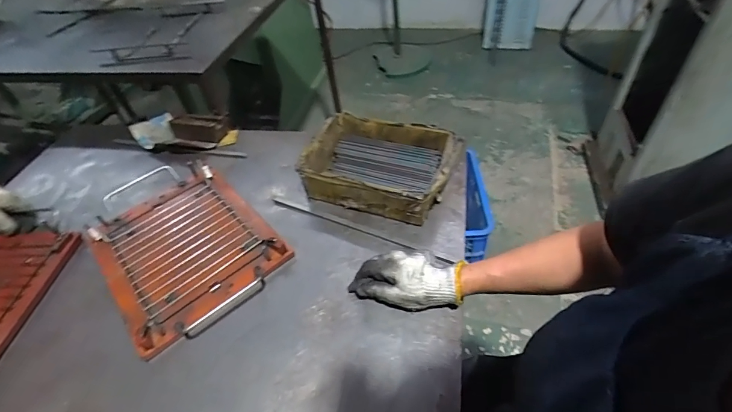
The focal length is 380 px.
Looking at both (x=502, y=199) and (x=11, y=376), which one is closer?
(x=11, y=376)

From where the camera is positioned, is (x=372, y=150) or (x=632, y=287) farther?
(x=372, y=150)

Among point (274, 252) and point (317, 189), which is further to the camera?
point (317, 189)

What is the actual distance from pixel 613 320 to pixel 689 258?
6.5cm

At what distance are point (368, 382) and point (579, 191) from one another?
1375mm

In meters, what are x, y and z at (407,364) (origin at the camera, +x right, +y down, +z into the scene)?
(0.054, 0.203, 0.484)

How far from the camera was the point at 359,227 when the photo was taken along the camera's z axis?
2.078 ft

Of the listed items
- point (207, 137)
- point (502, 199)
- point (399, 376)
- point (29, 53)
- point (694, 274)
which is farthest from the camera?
point (502, 199)

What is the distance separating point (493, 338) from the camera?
3.898 ft

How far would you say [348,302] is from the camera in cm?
54.7

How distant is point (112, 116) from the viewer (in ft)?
7.405

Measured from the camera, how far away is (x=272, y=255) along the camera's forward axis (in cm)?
59.4

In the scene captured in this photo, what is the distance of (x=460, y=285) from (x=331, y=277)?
0.199 metres

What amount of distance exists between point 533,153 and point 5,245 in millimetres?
1794

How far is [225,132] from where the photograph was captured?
852 mm

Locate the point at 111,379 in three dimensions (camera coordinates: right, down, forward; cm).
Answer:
(-33.0, 22.5, 48.9)

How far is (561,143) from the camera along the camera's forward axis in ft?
5.680

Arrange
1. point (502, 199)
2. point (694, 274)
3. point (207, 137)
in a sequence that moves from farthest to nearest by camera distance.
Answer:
1. point (502, 199)
2. point (207, 137)
3. point (694, 274)

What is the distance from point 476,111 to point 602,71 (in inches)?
36.34

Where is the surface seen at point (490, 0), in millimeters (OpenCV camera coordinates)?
(740, -1218, 2235)

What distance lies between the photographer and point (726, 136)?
1084mm

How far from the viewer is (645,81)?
139.0 centimetres

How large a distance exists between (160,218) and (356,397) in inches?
18.74
